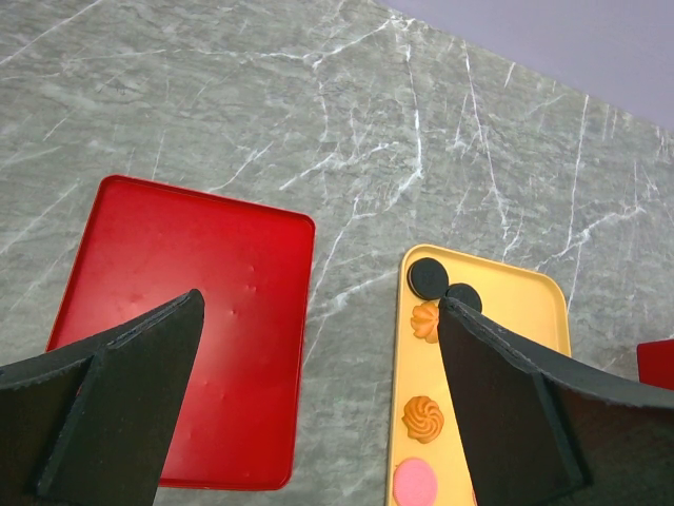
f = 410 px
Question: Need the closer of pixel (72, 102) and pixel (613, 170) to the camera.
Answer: pixel (72, 102)

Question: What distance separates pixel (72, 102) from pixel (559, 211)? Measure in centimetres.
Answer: ~58.9 cm

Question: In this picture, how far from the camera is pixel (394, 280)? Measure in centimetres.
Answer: ~43.9 cm

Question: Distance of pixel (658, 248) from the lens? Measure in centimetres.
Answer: ~60.8 cm

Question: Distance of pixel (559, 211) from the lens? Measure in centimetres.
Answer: ~56.0 cm

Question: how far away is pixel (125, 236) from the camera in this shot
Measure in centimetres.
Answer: ~36.2 cm

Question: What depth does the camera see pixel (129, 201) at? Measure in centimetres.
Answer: ~37.3 cm

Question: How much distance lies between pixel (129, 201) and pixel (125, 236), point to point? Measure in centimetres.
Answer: ~3.4 cm

